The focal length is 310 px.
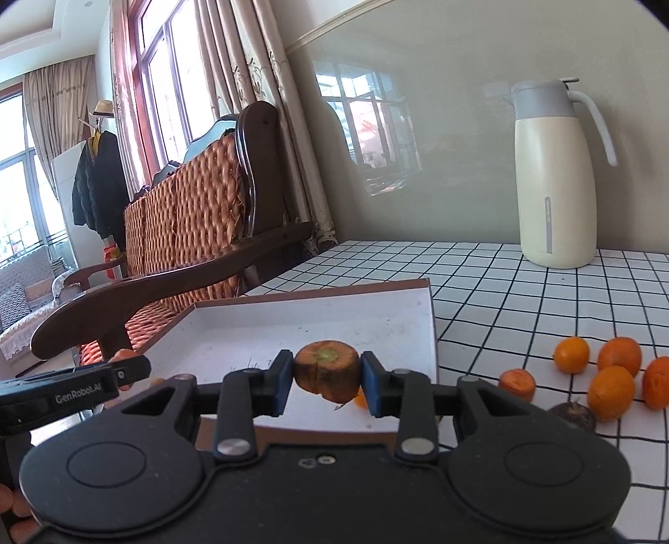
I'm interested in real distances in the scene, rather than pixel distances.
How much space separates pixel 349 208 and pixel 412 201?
177 mm

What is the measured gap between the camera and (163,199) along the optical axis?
1.103m

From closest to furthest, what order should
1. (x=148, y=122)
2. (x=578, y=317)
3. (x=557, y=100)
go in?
(x=578, y=317) < (x=557, y=100) < (x=148, y=122)

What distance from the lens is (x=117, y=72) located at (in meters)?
1.364

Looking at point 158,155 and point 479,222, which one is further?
point 158,155

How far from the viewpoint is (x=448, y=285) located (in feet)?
1.340

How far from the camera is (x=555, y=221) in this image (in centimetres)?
33.6

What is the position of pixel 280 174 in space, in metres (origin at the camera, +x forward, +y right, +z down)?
(0.764, -0.125, -0.285)

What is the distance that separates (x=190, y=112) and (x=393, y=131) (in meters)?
1.189

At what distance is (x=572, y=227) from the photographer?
1.068 ft

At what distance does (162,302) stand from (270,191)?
2.387 feet

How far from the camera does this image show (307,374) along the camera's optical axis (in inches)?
4.88

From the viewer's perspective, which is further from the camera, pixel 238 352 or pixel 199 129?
pixel 199 129

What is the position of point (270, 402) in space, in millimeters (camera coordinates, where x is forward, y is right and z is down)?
(91, -18, 36)

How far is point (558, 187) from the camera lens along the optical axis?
12.55 inches

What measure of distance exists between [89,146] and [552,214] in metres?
2.738

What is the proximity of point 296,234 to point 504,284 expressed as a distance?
1.595 ft

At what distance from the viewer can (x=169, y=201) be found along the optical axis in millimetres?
1050

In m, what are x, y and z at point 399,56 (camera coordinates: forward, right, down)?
(0.503, 0.144, -0.470)

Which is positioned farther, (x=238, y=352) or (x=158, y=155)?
(x=158, y=155)

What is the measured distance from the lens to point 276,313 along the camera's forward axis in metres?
0.395

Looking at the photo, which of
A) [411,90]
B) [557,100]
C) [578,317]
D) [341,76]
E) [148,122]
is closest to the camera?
[578,317]

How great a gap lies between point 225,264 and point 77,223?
2118 millimetres
